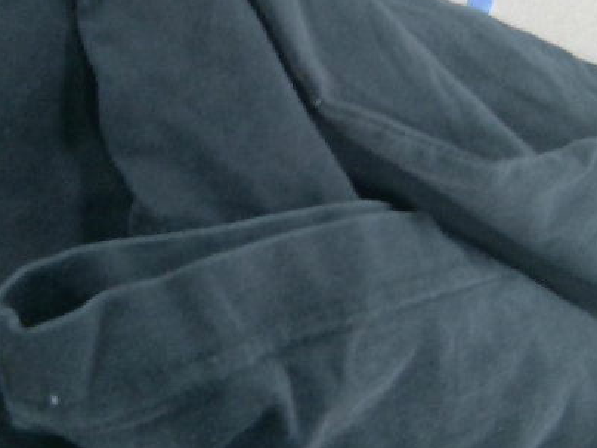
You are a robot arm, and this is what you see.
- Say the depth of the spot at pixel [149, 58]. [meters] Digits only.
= 0.177
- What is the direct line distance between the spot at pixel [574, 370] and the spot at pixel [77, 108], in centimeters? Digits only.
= 16.9
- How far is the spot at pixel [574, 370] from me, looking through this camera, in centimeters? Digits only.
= 22.1
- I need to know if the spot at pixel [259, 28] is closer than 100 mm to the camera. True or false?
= false
